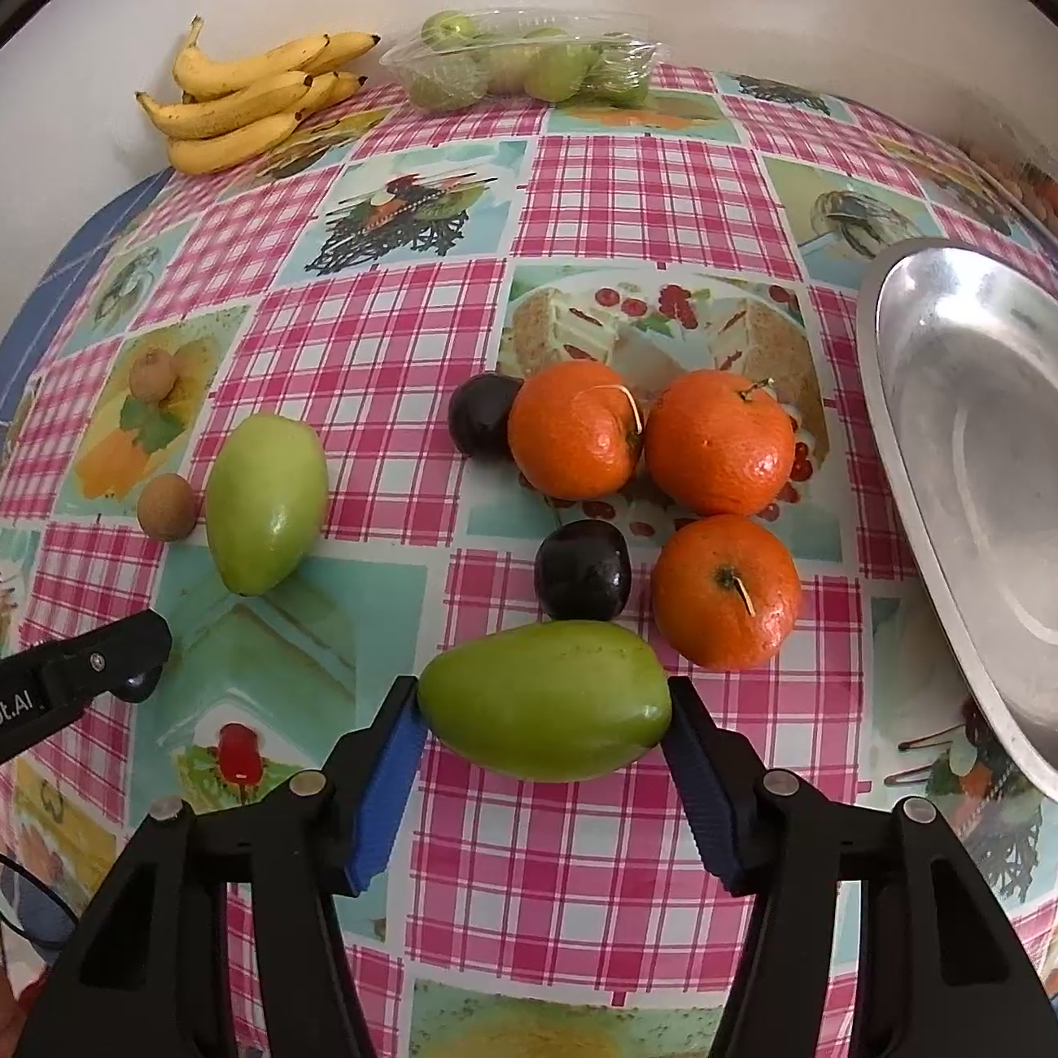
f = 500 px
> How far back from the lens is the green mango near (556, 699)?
about 0.095 m
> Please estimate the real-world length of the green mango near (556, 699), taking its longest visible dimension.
about 0.052 m
